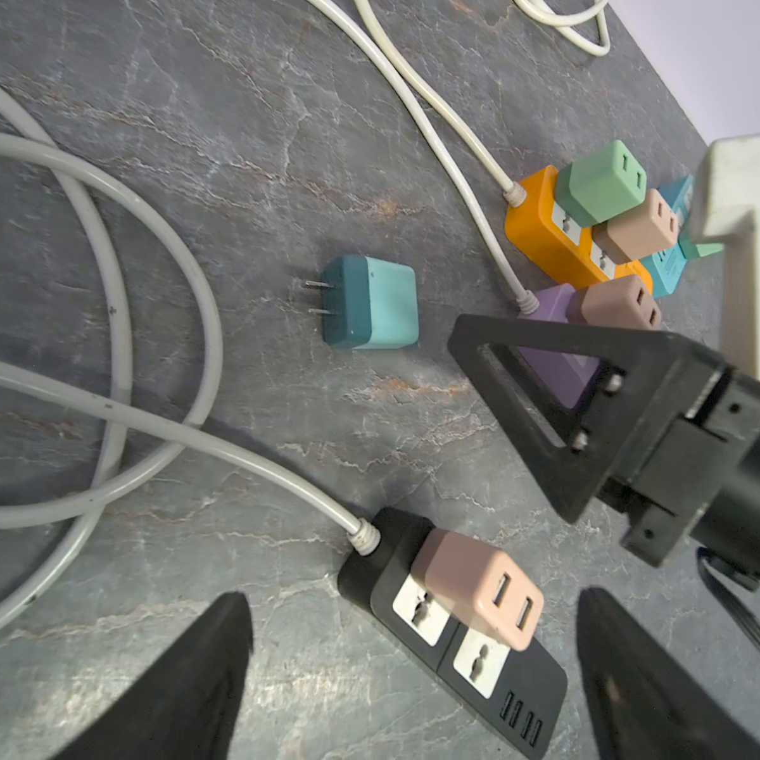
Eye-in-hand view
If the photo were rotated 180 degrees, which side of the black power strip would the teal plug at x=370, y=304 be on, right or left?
right
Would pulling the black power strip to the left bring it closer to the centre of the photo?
yes
